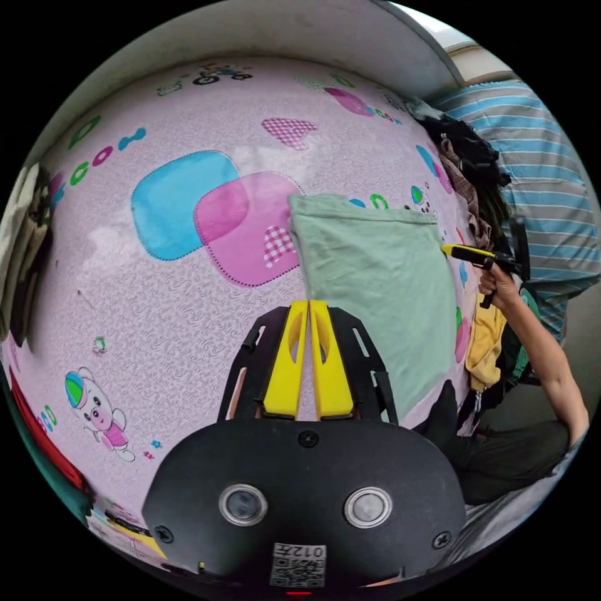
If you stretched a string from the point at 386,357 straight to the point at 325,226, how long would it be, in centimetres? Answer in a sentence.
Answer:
A string stretched from the point at 386,357 to the point at 325,226 would measure 21.6 cm.
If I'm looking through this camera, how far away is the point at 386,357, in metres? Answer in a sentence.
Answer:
From where the picture was taken, the point at 386,357 is about 0.257 m away.
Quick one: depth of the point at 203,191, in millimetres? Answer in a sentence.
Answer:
The z-distance from the camera to the point at 203,191 is 170 mm.
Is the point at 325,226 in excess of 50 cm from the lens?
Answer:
no
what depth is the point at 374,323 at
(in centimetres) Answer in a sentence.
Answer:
Looking through the camera, the point at 374,323 is about 24.9 cm away.
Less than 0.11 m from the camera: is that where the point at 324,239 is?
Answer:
no
